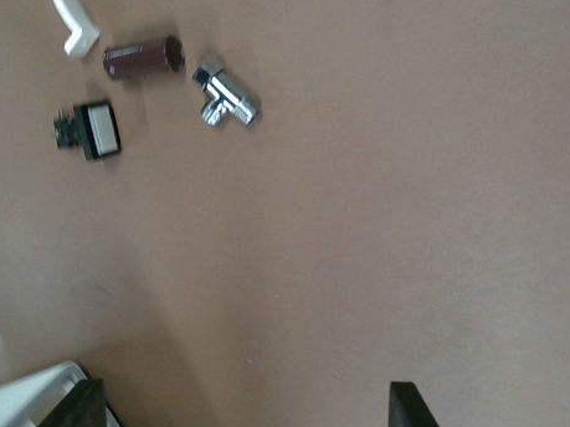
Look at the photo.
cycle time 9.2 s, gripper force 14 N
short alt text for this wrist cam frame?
Small hardware parts on a brown surface

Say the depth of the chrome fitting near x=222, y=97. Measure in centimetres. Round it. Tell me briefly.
38 cm, roughly.

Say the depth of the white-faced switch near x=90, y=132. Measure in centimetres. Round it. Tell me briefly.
About 42 cm.

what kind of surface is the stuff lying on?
It's a plain, smooth brownish-tan surface.

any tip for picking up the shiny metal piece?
Grip gently across its main body

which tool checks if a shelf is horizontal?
A spirit level

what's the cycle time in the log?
The cycle time is 9.2 s.

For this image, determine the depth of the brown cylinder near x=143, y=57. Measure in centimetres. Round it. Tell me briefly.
Approximately 39 cm.

